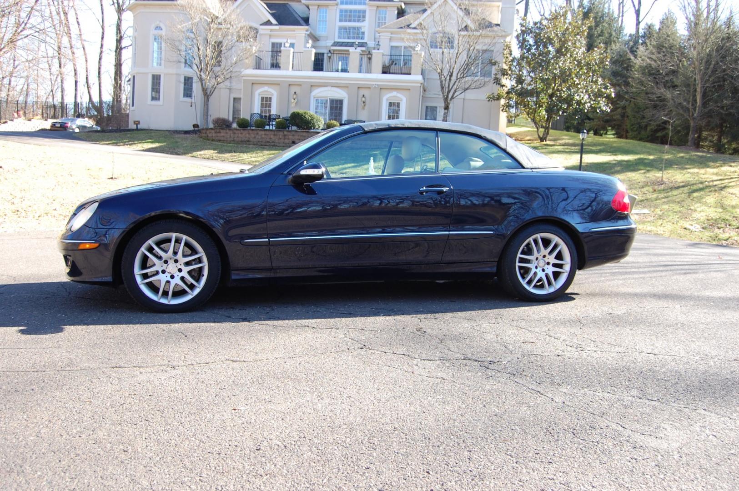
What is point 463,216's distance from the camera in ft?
17.2

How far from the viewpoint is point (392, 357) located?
392 centimetres

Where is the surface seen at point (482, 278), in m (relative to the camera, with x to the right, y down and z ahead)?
(1.02, 0.30, 5.48)

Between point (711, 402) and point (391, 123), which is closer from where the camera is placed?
point (711, 402)

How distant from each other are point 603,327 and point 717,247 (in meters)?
7.69

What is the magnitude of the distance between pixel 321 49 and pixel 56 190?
27886 mm

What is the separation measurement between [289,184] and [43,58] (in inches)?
515

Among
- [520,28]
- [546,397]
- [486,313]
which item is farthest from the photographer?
[520,28]

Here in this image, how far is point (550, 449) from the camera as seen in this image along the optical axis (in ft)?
9.11

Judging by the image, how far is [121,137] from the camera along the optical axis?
32.3 m

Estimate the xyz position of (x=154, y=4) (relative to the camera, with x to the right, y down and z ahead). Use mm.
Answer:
(-12826, -14415, 36406)

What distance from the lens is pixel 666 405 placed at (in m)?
3.30

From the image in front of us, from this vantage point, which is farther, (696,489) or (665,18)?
(665,18)

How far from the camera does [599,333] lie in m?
4.60

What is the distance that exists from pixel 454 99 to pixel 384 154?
3032 cm

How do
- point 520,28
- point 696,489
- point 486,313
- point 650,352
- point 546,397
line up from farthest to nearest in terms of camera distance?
point 520,28 → point 486,313 → point 650,352 → point 546,397 → point 696,489

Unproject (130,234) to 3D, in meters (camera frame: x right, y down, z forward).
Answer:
(-1.89, -0.09, 4.82)

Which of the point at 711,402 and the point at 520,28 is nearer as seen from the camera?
the point at 711,402

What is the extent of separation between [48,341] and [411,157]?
3.16 m

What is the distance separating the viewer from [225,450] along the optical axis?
2.69 m

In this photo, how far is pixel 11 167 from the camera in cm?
1358

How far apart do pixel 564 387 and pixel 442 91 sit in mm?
29434

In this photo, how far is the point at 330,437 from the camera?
284 centimetres
